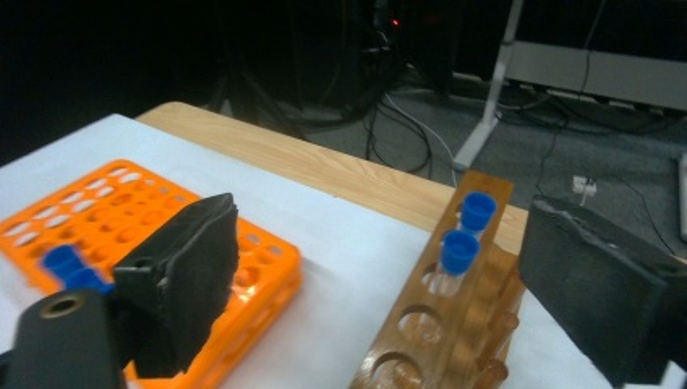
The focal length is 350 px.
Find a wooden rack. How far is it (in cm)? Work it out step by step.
Location: (441, 323)
Endpoints: (411, 274), (512, 329)
Span in pixels = sqrt((512 - 411)**2 + (329 - 274)**2) = 115 px
Actual span ~ 6.0 cm
Depth = focal length * actual span / span in pixels = 350 * 6.0 / 115 = 18.3 cm
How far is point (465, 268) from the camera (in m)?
0.16
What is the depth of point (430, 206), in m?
0.39
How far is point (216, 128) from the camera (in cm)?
53.1
